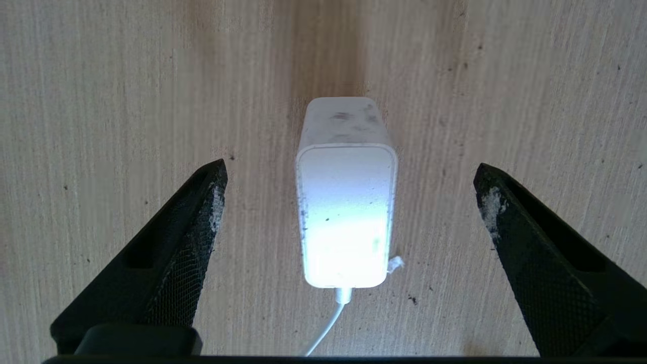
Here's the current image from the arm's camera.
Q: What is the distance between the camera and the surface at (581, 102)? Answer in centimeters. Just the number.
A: 16.4
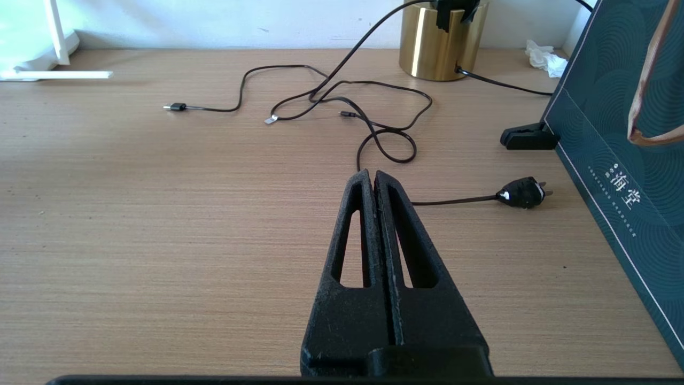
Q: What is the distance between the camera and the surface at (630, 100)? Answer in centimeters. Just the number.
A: 31.5
